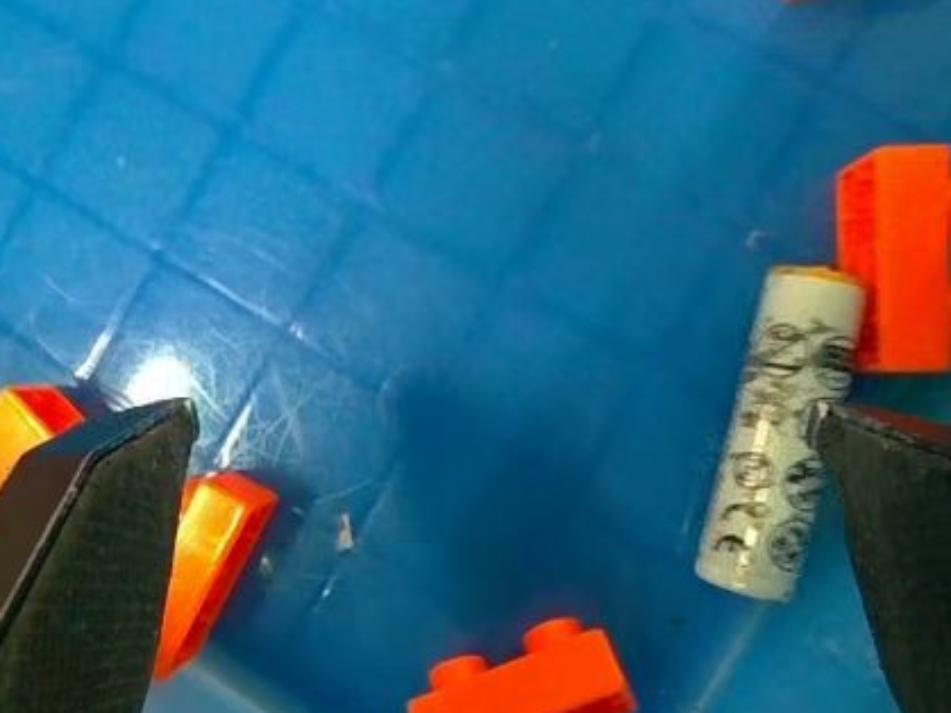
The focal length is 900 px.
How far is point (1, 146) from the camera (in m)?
0.160
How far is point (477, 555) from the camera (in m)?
0.140
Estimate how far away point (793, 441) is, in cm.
12.4
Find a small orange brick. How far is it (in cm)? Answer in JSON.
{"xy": [909, 257], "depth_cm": 12.3}
